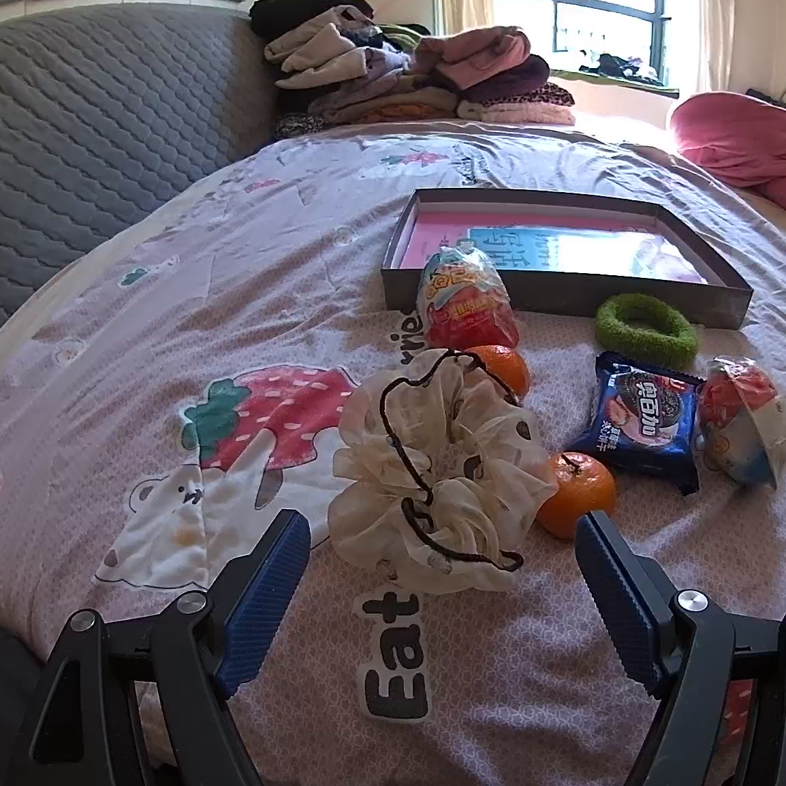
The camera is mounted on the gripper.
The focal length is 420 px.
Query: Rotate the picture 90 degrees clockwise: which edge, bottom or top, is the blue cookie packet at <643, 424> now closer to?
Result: Bottom
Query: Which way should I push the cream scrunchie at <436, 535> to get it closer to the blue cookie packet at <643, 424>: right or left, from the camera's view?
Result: Right
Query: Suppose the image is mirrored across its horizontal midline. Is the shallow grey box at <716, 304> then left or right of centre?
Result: Right
